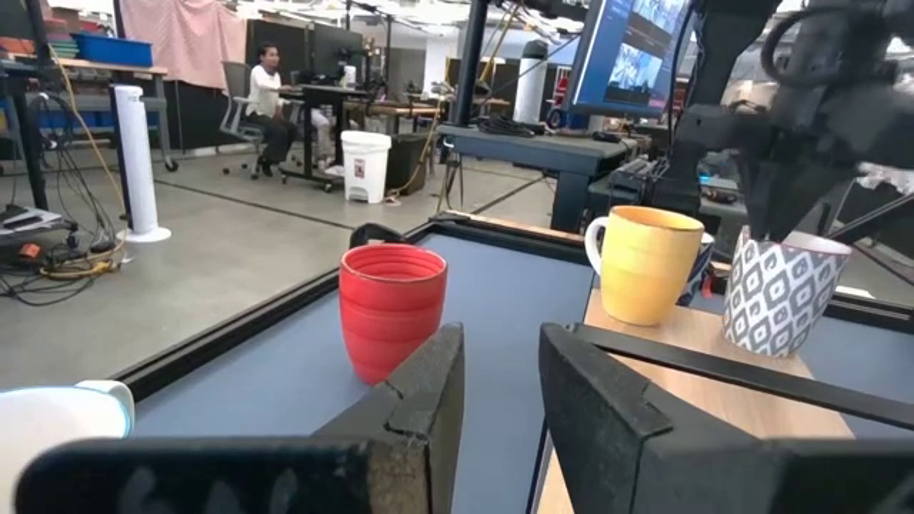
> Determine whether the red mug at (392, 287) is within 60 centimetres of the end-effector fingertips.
yes
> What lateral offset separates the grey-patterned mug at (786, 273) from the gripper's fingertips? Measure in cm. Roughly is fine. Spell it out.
twenty-seven centimetres right
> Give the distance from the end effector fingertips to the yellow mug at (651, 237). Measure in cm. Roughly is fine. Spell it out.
thirty-five centimetres
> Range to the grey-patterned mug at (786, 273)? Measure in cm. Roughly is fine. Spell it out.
thirty-nine centimetres
